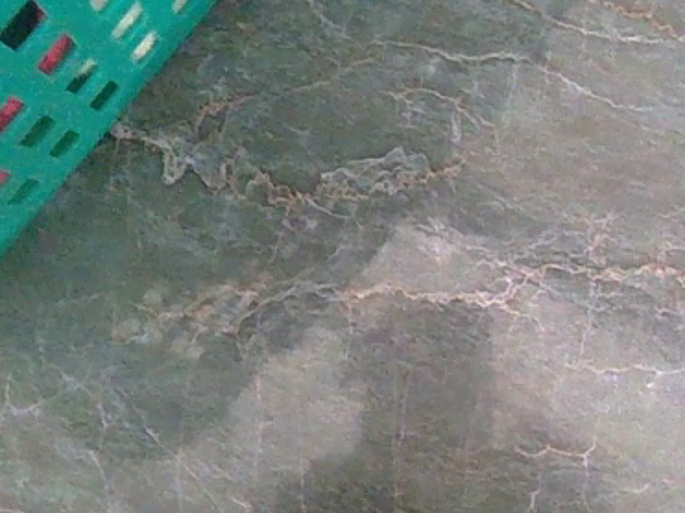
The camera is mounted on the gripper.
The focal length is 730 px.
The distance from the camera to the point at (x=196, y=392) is 14 centimetres.
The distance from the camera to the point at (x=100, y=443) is 14 centimetres.
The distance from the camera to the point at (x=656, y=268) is 13 centimetres.
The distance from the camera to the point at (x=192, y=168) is 14 centimetres.
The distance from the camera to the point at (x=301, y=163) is 14 centimetres.
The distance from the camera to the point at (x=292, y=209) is 14 centimetres.
